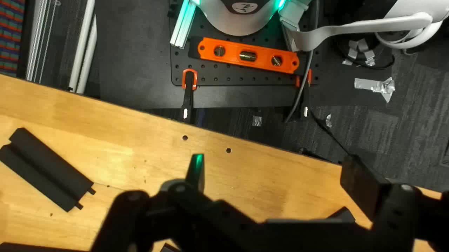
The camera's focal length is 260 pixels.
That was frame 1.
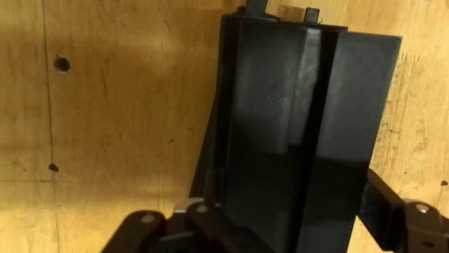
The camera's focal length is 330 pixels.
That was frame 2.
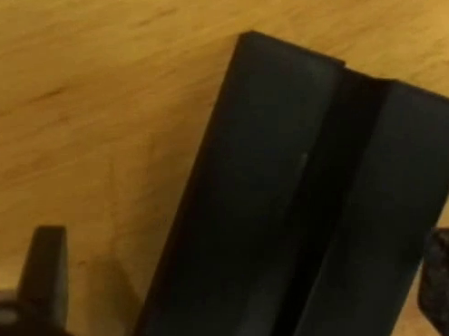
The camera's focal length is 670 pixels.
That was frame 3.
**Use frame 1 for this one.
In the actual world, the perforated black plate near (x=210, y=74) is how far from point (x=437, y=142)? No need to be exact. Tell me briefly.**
I'd say 153 cm.

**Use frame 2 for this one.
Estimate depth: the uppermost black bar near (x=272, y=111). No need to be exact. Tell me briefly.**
It's roughly 14 cm from the lens.

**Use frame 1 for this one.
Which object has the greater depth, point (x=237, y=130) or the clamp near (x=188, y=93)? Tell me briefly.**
point (x=237, y=130)

